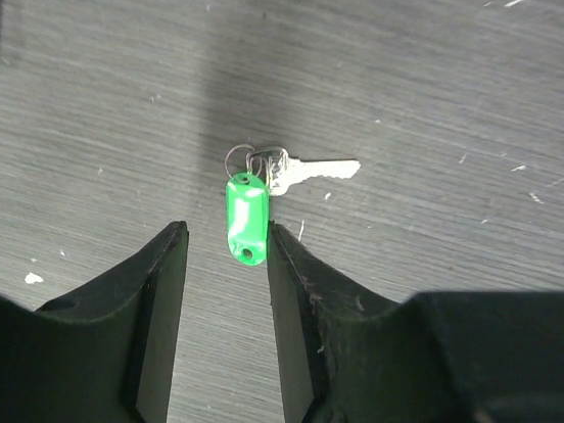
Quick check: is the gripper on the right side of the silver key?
no
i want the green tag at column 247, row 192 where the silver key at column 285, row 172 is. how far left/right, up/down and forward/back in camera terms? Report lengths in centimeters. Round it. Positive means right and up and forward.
[2, 1, 0]
